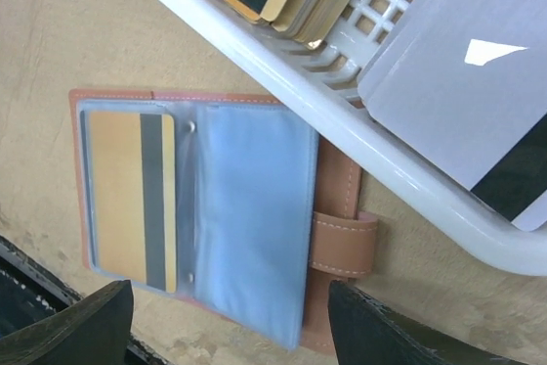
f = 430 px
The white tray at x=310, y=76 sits 8 cm from the gripper's fingertips.
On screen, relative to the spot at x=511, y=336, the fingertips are higher.
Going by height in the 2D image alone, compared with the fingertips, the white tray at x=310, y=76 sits higher.
